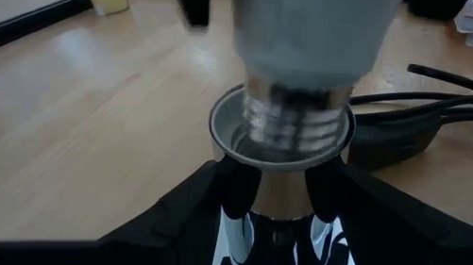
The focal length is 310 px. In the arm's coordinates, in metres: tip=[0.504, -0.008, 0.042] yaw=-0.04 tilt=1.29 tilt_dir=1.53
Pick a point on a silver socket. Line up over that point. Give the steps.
Silver socket: pixel (280, 130)
Going straight down, the gripper lands at: (274, 245)
Gap right in the picture ≈ -0.001 m
Gap up in the picture ≈ -0.018 m, ignoring height (the point only appears above the landing spot because of the viewpoint)
Picture right, in the arm's axes = (cos(yaw), sin(yaw)) = (cos(-0.04), sin(-0.04)) = (0.999, -0.040)
Picture up, in the arm's axes = (-sin(yaw), cos(yaw)) = (0.040, 0.999)
Move = gap right × picture right + gap up × picture up = -0.001 × (0.999, -0.040) + (-0.018) × (0.040, 0.999) = (-0.002, -0.018) m
Goal = tip + move = (0.504, -0.008) + (-0.002, -0.018) = (0.502, -0.026) m
Distance to move = √((-0.002)² + (-0.018)²) = 0.018 m
Already lined up (within 0.02 m)? 0.018 < 0.02, so yes
